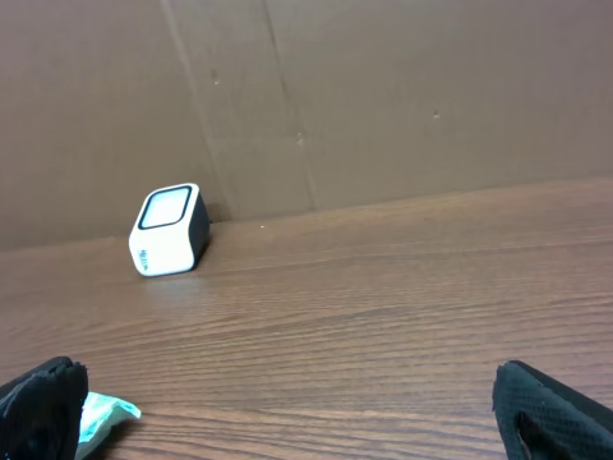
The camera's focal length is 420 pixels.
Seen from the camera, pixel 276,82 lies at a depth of 58.0 centimetres.
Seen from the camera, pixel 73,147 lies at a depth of 71.4 centimetres.
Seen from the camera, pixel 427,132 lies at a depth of 57.0 centimetres.
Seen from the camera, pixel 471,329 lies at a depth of 35.2 centimetres.
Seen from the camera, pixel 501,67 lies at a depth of 51.3 centimetres.
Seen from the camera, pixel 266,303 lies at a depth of 45.7 centimetres.
